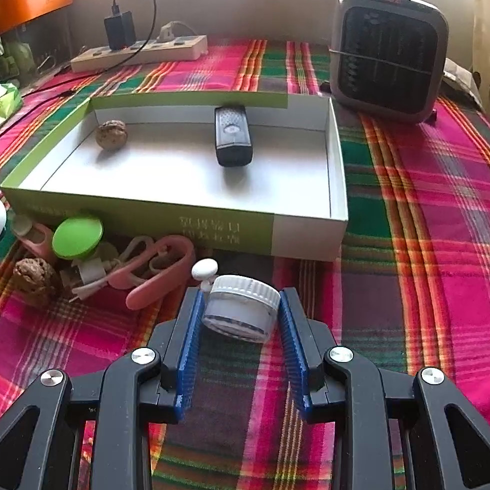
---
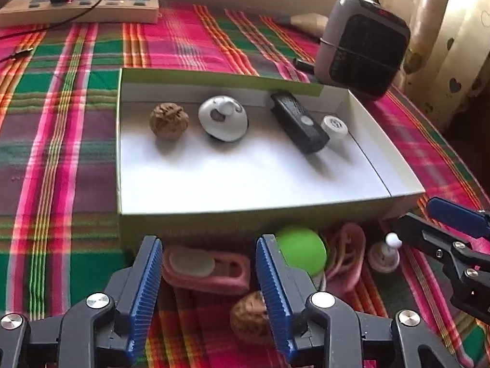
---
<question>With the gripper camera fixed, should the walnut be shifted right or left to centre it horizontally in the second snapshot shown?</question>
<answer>right</answer>
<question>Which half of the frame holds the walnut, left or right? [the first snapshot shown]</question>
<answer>left</answer>
